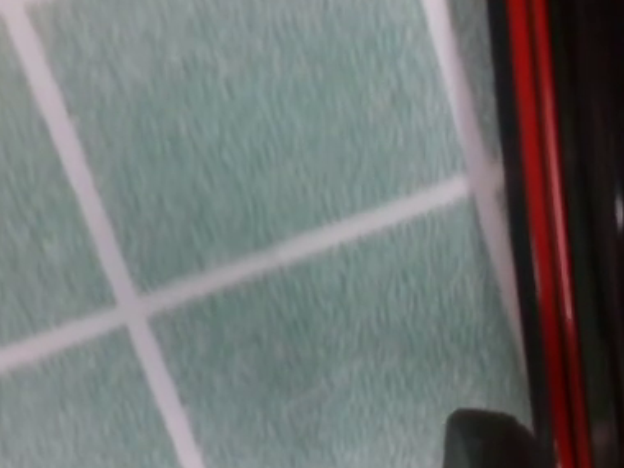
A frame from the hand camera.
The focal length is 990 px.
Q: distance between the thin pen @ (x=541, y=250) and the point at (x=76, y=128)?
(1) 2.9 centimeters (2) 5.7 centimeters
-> (2)
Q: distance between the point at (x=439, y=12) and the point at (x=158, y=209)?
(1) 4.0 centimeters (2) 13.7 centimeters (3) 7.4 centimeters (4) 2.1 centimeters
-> (1)
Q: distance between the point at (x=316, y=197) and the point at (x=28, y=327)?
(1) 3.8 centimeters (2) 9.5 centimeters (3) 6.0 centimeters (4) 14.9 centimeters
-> (1)
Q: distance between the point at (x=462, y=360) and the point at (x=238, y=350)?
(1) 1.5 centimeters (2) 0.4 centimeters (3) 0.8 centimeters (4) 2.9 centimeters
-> (4)
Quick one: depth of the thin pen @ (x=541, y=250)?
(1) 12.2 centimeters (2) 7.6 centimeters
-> (1)
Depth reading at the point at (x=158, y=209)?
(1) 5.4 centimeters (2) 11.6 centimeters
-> (2)
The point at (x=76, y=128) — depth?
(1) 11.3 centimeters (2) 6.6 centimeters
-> (1)
